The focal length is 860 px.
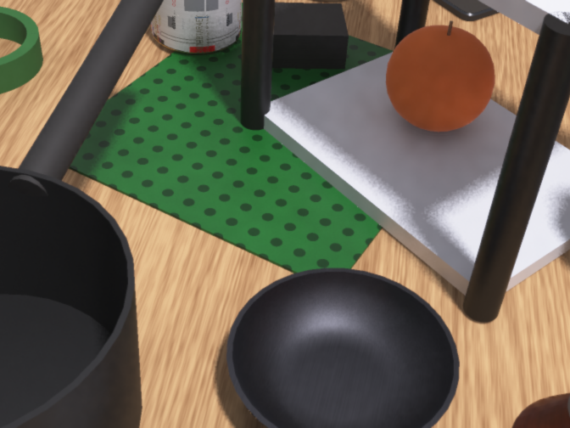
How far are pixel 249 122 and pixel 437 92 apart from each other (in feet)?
0.455

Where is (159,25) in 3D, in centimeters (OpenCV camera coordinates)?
(-10.0, -15.0, 68.8)

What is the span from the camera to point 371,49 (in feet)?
2.356

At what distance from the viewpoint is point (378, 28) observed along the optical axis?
2.457 feet

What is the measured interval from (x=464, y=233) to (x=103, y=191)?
23.8 centimetres

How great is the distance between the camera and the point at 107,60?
0.491 m

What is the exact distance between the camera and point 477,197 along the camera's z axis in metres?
0.566

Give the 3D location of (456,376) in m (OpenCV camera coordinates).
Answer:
(0.088, 0.083, 0.437)

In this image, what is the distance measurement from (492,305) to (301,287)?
0.111 meters

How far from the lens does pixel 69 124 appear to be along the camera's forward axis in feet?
1.512

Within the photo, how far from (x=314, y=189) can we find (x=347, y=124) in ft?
0.214

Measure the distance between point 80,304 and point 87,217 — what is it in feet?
0.245

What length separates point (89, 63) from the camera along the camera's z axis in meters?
0.487

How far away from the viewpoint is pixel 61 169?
0.451 metres

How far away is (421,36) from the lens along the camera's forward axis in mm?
583

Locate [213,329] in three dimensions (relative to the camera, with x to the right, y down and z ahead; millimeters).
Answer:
(-41, 66, 491)

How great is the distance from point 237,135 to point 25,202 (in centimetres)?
20.5

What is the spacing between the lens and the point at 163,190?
0.573m
